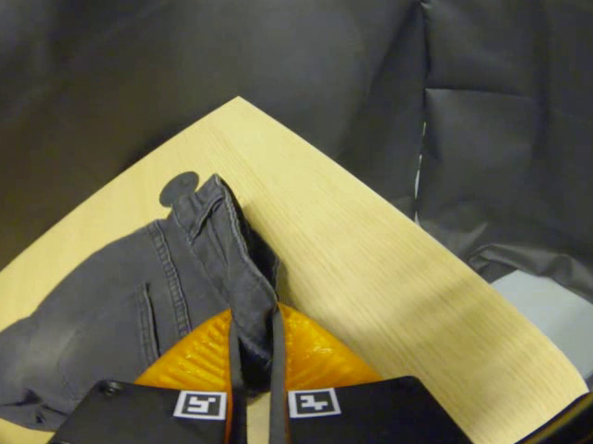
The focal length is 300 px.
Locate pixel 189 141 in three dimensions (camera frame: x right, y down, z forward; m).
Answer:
(-0.140, -0.120, 0.360)

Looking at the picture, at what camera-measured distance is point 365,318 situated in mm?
153

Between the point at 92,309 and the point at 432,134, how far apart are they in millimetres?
537

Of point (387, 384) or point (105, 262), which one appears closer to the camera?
point (387, 384)

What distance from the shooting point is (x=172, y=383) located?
75 mm

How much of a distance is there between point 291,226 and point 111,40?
1.116ft

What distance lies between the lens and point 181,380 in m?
0.077

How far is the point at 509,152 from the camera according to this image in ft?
1.262

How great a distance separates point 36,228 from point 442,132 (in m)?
0.716

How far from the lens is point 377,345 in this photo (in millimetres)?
141

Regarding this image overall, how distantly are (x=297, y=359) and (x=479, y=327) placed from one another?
0.098 meters

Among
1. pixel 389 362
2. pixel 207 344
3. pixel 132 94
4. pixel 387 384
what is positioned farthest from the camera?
pixel 132 94

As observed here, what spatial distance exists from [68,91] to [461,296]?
465 millimetres

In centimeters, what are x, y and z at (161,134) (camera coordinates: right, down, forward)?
(-19.3, -14.2, 38.0)

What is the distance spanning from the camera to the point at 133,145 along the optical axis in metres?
0.370

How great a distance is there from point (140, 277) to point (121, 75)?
0.293 metres

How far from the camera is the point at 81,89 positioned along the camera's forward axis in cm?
27.5

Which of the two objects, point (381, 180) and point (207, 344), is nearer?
point (207, 344)

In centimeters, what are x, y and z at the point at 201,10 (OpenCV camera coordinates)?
(-11.2, -30.4, 27.4)

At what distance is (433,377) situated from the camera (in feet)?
0.387

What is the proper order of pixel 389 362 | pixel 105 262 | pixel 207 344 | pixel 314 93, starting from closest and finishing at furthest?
pixel 207 344 < pixel 389 362 < pixel 105 262 < pixel 314 93

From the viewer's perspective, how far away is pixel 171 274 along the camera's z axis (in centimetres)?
21.5

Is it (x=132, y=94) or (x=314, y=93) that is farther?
(x=314, y=93)
